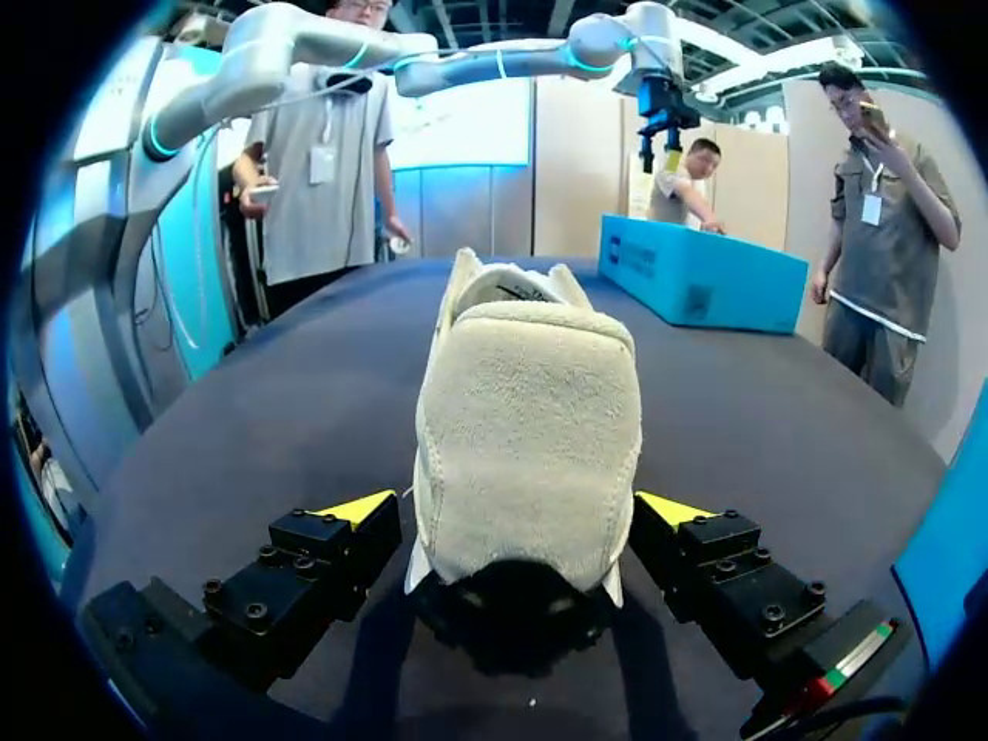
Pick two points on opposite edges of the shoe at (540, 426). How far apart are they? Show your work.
Real size ≈ 4.7 cm
Edge pixels: (417, 419), (639, 433)
Apparent size = √((639 - 417)² + (433 - 419)²) = 222 px
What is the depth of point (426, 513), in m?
0.07
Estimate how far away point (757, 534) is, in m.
0.06
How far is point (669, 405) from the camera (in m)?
0.25
